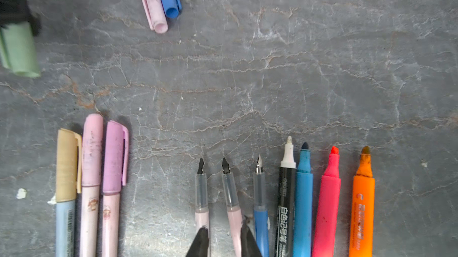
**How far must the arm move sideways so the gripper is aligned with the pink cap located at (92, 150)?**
11.0 centimetres to the left

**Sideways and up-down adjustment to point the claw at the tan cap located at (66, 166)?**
13.2 centimetres to the left; 0.7 centimetres up

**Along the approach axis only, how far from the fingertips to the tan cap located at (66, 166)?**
roughly 5.6 centimetres

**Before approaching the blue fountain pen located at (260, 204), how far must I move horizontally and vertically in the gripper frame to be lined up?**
3.3 centimetres to the right; 2.3 centimetres down

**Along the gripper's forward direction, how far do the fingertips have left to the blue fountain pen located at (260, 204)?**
roughly 4.7 centimetres

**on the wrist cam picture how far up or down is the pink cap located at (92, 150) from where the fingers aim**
1.8 centimetres up

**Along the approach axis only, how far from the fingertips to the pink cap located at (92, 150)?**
roughly 6.2 centimetres

